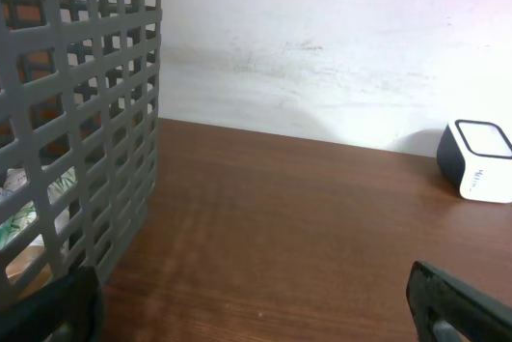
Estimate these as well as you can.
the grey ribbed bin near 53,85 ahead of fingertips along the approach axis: 9.4 cm.
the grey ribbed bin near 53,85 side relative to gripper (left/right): Left.
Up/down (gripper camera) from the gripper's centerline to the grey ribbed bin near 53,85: Up.
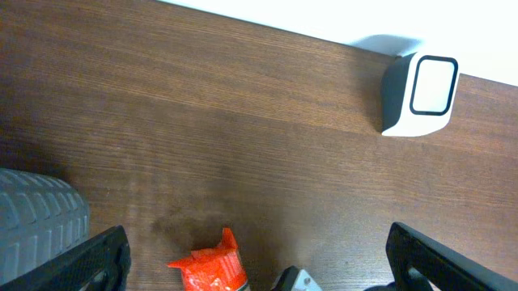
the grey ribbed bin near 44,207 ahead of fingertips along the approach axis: 11.3 cm.
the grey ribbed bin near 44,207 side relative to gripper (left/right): Left.
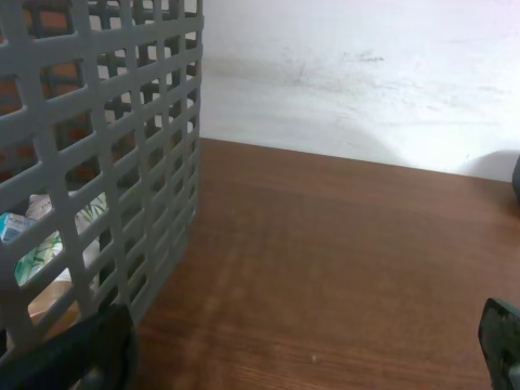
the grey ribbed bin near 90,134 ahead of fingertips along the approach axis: 10.4 cm.
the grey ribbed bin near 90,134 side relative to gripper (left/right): Left.
